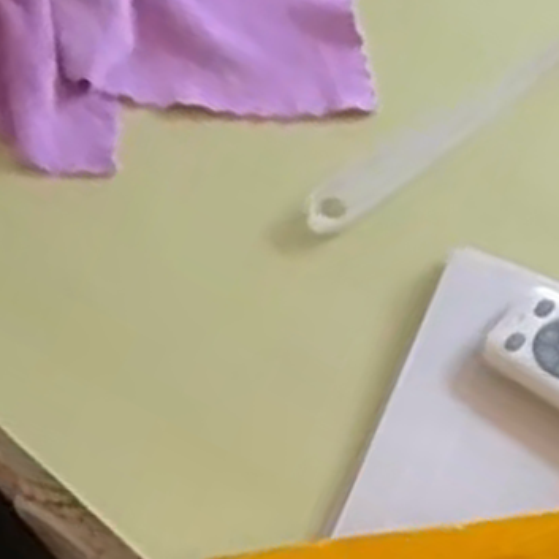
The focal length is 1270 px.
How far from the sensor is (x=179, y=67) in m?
0.64

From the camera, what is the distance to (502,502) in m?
0.49

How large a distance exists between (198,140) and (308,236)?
0.268ft

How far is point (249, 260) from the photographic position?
574 mm

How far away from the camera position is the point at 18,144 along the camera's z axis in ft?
2.04

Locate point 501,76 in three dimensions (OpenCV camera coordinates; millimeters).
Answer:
(111, -101, 643)

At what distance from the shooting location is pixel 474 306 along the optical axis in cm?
54.3

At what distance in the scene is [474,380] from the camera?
1.721ft

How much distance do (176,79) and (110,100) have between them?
1.39 inches

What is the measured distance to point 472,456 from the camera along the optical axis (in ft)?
1.66

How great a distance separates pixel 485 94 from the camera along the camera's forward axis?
2.082ft

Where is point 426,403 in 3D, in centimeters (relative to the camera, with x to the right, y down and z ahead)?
(6.1, 5.1, 52.4)

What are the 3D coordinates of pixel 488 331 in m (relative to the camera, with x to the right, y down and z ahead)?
(0.088, 0.022, 0.535)

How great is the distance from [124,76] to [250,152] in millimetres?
76

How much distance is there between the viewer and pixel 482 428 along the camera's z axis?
0.51 meters

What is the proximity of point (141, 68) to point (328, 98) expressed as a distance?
93 mm

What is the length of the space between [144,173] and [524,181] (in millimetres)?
180
